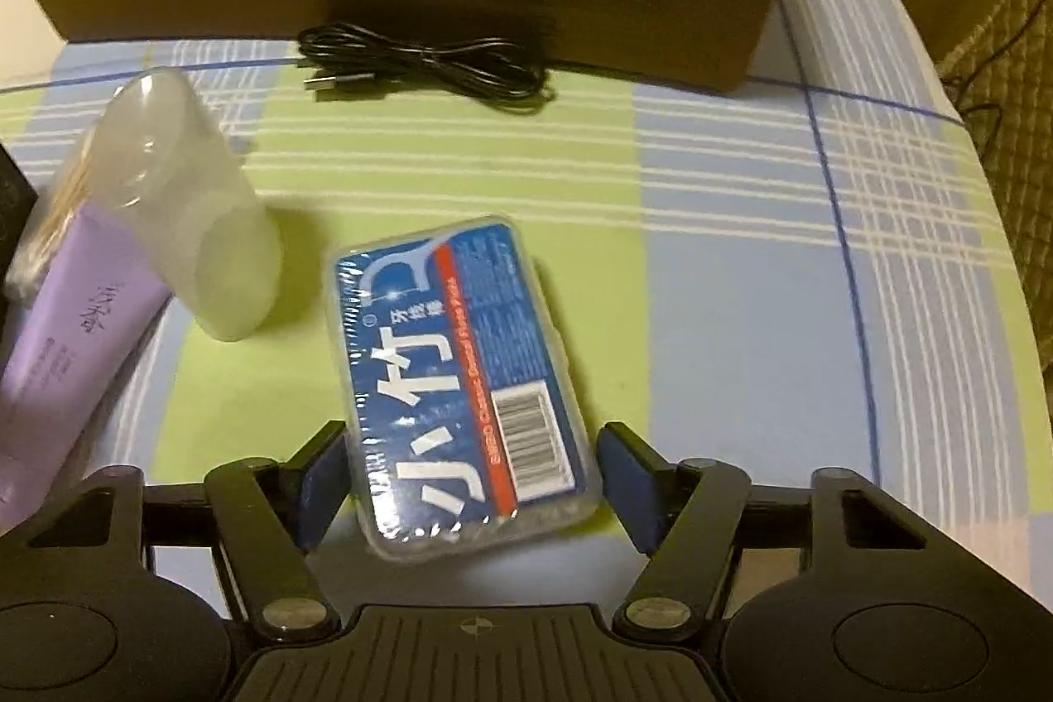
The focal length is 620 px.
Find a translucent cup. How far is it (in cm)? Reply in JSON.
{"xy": [161, 167], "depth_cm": 13.3}
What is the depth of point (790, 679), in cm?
4.4
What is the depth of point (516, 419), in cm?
12.6
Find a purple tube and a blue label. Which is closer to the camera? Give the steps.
Purple tube: at (97, 301), depth ~ 17.5 cm
Blue label: at (465, 425), depth ~ 12.6 cm
Compare the depths: 12.6 < 17.5
Closer: blue label
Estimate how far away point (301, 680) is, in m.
0.05
